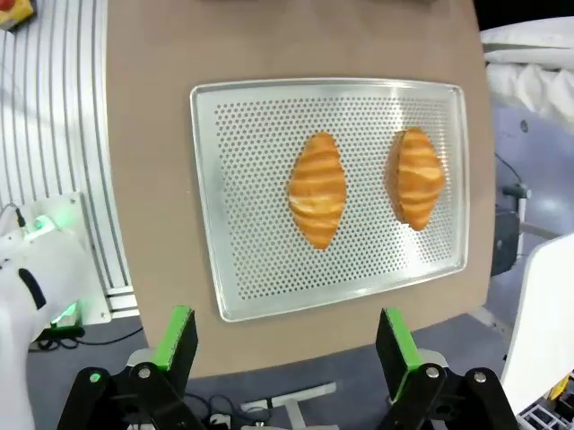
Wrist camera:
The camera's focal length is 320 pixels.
* **the spot at pixel x=225, y=153 z-depth (mm):** 390
* **the table at pixel x=153, y=134 camera range (mm):** 369
* **the spot at pixel x=56, y=223/the spot at pixel x=321, y=372 farther from lens:** spot at pixel x=321, y=372
* **the perforated metal tray at pixel x=243, y=260 depth value (mm):** 419
* **larger camera distance the spot at pixel x=433, y=335 or the spot at pixel x=500, y=328:** spot at pixel x=433, y=335
* **the spot at pixel x=38, y=217 distance to camera (mm):** 447
* **the spot at pixel x=517, y=408 distance from viewpoint (mm):** 696
